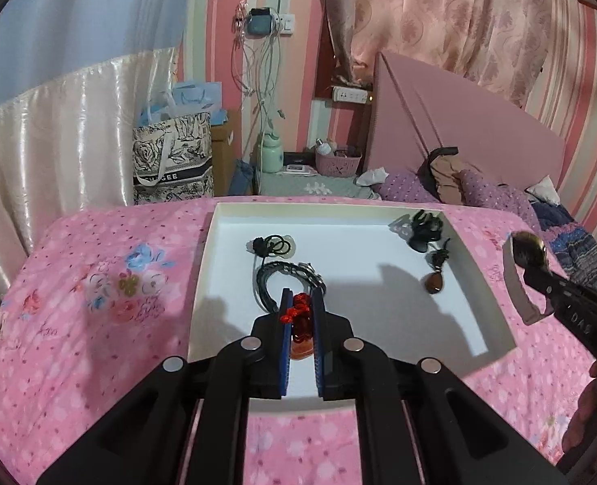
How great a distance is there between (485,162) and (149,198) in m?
1.559

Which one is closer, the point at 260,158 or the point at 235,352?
the point at 235,352

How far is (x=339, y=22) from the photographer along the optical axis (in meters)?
0.645

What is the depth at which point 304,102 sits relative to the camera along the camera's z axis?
3.028ft

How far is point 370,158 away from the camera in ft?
3.202

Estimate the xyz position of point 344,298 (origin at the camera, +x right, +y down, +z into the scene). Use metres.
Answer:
(0.049, 0.060, 0.259)

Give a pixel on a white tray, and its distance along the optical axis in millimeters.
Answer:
(382, 333), 232 millimeters

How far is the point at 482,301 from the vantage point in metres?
0.247

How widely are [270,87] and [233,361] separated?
1.028 metres

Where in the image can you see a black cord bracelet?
[277, 278]

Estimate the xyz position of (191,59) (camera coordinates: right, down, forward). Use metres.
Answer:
(-0.423, -0.709, 0.720)

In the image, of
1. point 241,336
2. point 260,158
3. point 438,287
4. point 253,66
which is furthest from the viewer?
point 260,158

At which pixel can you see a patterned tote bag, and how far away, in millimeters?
(171, 166), 585 millimeters

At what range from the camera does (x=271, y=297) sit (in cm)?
24.7

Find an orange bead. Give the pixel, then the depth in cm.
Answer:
(300, 321), 10.8 cm

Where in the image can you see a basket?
(337, 164)

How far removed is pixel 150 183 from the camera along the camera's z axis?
21.81 inches

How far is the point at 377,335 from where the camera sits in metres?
0.229

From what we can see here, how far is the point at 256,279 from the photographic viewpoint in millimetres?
259

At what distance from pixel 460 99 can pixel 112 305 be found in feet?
4.540

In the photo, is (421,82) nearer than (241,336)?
No

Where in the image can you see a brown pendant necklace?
(434, 282)

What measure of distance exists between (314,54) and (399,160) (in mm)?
580
